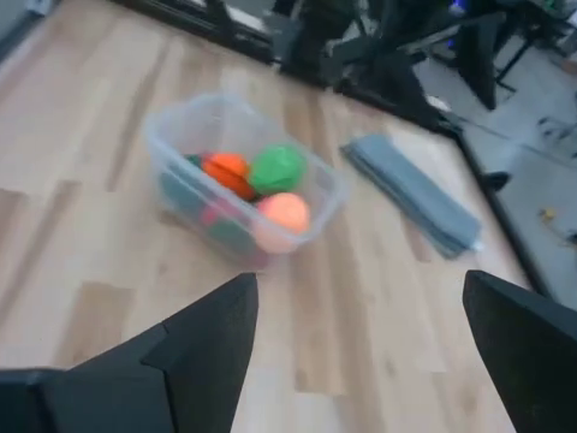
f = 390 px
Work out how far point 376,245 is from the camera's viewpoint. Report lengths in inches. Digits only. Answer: 19.1
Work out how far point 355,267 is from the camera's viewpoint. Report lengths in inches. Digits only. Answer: 17.5
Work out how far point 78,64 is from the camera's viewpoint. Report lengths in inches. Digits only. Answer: 19.1
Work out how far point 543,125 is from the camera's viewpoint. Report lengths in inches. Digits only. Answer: 179.9
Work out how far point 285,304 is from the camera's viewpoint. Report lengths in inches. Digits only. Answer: 14.7
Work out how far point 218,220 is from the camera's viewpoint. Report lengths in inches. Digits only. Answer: 13.9
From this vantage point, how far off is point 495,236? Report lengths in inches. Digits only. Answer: 24.4
